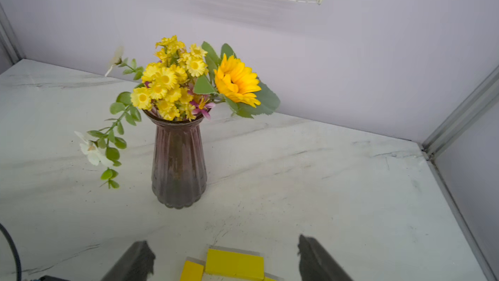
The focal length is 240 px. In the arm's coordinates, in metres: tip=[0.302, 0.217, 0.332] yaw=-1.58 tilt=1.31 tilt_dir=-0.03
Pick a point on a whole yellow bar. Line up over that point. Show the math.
Whole yellow bar: pixel (227, 263)
Going straight down, the gripper lands: below the picture
Offset right in the picture ≈ 0.029 m
Offset up in the picture ≈ 0.099 m
Picture right, in the arm's axes = (cos(yaw), sin(yaw)) = (cos(-1.58), sin(-1.58)) = (-0.009, -1.000)
Picture up, in the arm's axes = (-sin(yaw), cos(yaw)) = (1.000, -0.009)
Move = offset right × picture right + offset up × picture up = 0.029 × (-0.009, -1.000) + 0.099 × (1.000, -0.009) = (0.099, -0.030) m
Target = tip + move = (0.302, 0.217) + (0.099, -0.030) = (0.401, 0.187) m
Distance to move = √(0.099² + (-0.030)²) = 0.103 m
Lined up before the move (within 0.02 m)? 0.103 ≥ 0.02, so no
